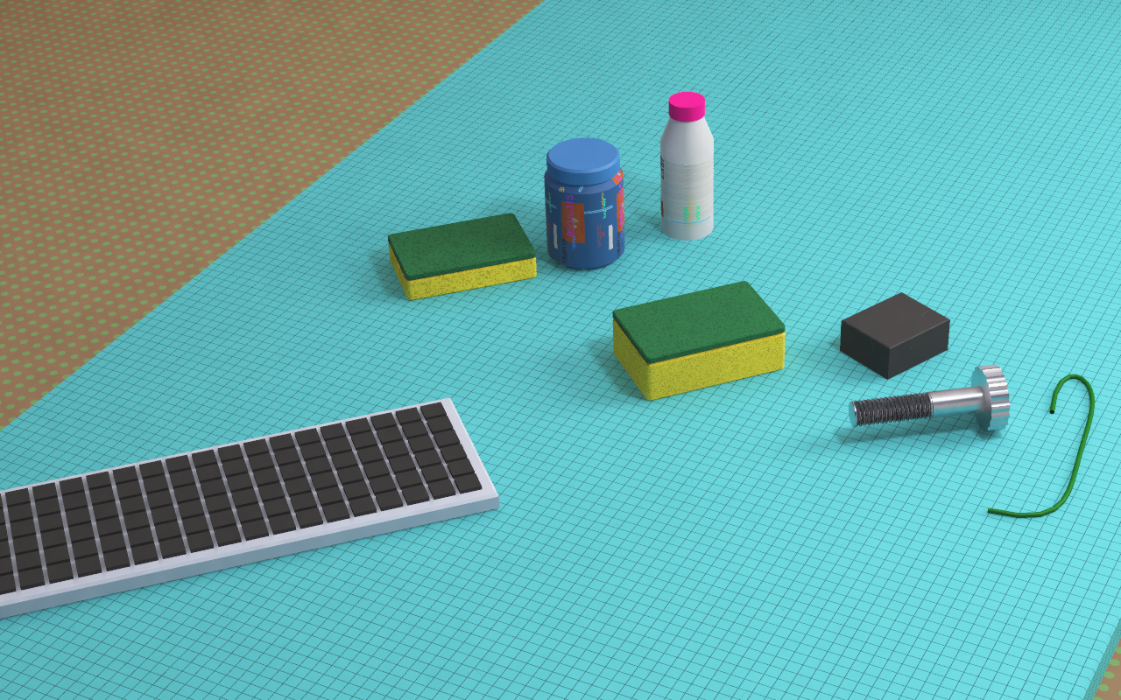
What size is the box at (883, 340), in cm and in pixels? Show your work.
Actual span ≈ 7.7 cm
Edges: (850, 356), (940, 314)
Apparent span = √((940 - 850)² + (356 - 314)²) = 99 px
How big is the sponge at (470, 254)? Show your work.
Actual span ≈ 11.5 cm
Edges: (394, 268), (531, 243)
Apparent span = √((531 - 394)² + (268 - 243)²) = 139 px
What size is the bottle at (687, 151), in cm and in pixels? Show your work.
Actual span ≈ 12.8 cm
Edges: (687, 92), (687, 240)
Apparent span = 240 - 92 = 148 px
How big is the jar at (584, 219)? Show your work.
Actual span ≈ 10.8 cm
Edges: (582, 138), (586, 269)
Apparent span = √((586 - 582)² + (269 - 138)²) = 131 px
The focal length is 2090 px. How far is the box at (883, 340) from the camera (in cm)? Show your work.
Depth = focal length · actual span / apparent span = 2090 · 7.7 / 99 = 162.6 cm
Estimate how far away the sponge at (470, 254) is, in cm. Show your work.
Depth = focal length · actual span / apparent span = 2090 · 11.5 / 139 = 172.9 cm
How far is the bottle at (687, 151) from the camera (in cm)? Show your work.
Depth = focal length · actual span / apparent span = 2090 · 12.8 / 148 = 180.8 cm
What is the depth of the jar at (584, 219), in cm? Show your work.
Depth = focal length · actual span / apparent span = 2090 · 10.8 / 131 = 172.3 cm
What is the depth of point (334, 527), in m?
1.44
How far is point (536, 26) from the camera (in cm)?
215.4
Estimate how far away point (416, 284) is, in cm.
170.4
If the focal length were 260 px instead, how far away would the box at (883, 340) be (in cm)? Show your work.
Depth = focal length · actual span / apparent span = 260 · 7.7 / 99 = 20.2 cm
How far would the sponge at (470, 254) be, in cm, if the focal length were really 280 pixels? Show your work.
Depth = focal length · actual span / apparent span = 280 · 11.5 / 139 = 23.2 cm
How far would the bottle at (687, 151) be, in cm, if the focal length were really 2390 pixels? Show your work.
Depth = focal length · actual span / apparent span = 2390 · 12.8 / 148 = 206.7 cm
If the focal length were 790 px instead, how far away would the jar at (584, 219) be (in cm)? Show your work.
Depth = focal length · actual span / apparent span = 790 · 10.8 / 131 = 65.1 cm
